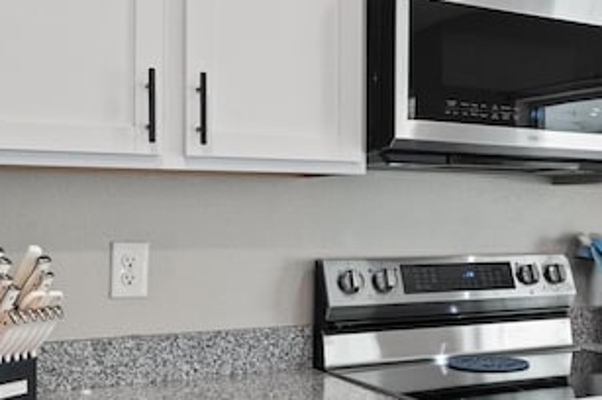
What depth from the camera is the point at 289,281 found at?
213cm

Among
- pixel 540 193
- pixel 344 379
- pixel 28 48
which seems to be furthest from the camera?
pixel 540 193

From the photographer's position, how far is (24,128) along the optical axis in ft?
5.39

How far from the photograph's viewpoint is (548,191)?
2.46 m

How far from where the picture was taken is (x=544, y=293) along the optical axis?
2.34 m

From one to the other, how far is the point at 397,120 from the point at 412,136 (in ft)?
0.15

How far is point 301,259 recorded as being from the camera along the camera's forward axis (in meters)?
2.15

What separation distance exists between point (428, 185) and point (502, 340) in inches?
17.7

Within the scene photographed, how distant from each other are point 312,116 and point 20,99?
1.81ft

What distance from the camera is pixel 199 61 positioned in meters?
1.76

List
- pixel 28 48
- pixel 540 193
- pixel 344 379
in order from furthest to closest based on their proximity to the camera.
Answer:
pixel 540 193 > pixel 344 379 > pixel 28 48

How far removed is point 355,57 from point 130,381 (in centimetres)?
84

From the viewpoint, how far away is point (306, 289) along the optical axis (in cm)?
215

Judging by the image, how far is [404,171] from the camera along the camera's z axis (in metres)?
2.27

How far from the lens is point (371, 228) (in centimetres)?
223

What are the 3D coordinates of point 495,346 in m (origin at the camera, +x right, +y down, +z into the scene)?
(0.50, 0.38, 2.27)

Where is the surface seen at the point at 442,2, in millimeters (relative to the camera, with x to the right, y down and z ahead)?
(302, -420, 1890)

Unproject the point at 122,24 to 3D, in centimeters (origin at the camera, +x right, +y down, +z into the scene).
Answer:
(-33, -32, 172)

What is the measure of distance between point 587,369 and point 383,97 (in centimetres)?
82

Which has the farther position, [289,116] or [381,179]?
[381,179]

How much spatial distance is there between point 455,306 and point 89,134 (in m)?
1.02

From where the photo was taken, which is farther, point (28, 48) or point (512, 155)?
point (512, 155)

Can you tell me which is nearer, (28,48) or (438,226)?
(28,48)
